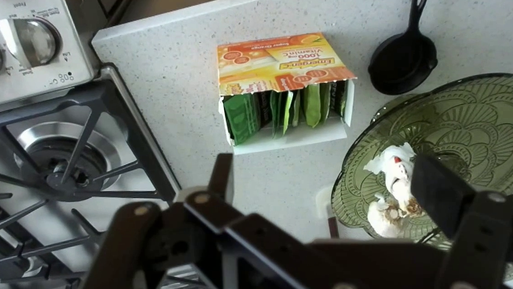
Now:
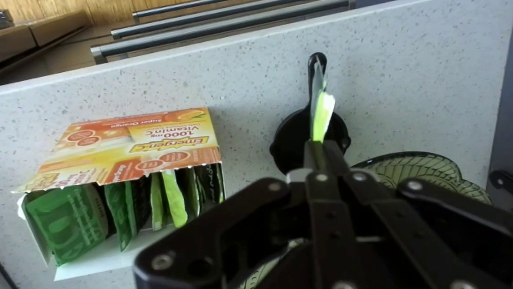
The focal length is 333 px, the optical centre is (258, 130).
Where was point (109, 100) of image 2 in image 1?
[246, 27]
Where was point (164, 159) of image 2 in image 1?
[310, 75]
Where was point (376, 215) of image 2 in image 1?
on the gripper
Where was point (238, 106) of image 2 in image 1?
[345, 31]
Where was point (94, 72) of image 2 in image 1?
[237, 3]
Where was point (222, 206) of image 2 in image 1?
on the gripper
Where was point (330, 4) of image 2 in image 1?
out of view
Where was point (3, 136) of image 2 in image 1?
[170, 54]
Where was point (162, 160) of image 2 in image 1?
[309, 75]
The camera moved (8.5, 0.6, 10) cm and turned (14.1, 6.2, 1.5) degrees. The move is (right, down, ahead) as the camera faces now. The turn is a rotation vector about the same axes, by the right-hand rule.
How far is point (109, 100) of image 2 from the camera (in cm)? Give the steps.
Same point in image 1: (246, 27)
Lens distortion: small
Without the rotation = (246, 27) rotated by (-14.1, -6.2, -1.5) degrees = (209, 112)
Shift in x = 209 − 109 = 100 px
Pixels from centre = 209 − 258 = -49 px
Depth = (focal length × move right − pixels from centre × move ahead) ÷ shift = (333 × 8.5 − (-49) × 10) ÷ 100 = (2830.5 − (-490)) ÷ 100 = 3320.5 ÷ 100 = 33.2 cm
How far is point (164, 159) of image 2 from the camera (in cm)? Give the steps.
Same point in image 1: (310, 75)
Lens distortion: small
Without the rotation = (310, 75) rotated by (-14.1, -6.2, -1.5) degrees = (273, 157)
Shift in x = 273 − 164 = 109 px
Pixels from centre = 273 − 258 = 15 px
Depth = (focal length × move right − pixels from centre × move ahead) ÷ shift = (333 × 8.5 − 15 × 10) ÷ 109 = (2830.5 − 150) ÷ 109 = 2680.5 ÷ 109 = 24.6 cm
